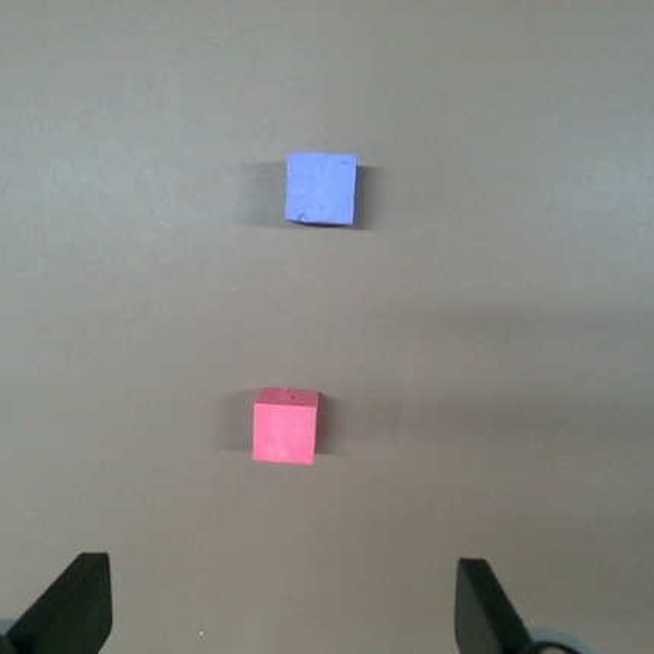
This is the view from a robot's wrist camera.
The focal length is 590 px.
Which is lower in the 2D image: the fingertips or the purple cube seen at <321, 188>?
the fingertips

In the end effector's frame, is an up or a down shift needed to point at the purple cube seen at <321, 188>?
up

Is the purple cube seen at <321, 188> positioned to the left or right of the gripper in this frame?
right

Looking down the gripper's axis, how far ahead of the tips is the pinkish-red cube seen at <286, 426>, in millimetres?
approximately 402 mm

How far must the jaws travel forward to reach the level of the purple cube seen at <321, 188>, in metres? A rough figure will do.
approximately 0.37 m

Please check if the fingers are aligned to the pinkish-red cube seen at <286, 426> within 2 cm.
no

